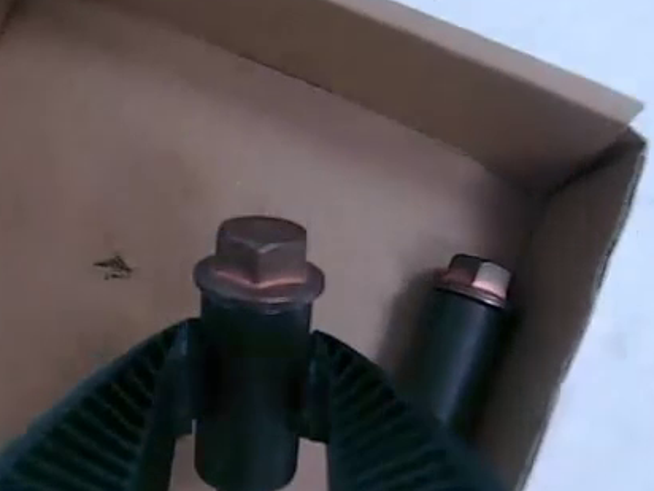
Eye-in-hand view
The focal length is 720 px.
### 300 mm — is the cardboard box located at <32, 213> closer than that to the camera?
yes

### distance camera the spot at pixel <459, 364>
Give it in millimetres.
166 mm

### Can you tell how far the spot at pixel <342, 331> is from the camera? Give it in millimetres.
180 mm

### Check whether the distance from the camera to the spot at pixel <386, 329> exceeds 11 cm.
yes

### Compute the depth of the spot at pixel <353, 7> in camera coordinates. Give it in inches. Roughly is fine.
6 in

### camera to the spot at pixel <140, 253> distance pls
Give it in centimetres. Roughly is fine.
18 cm

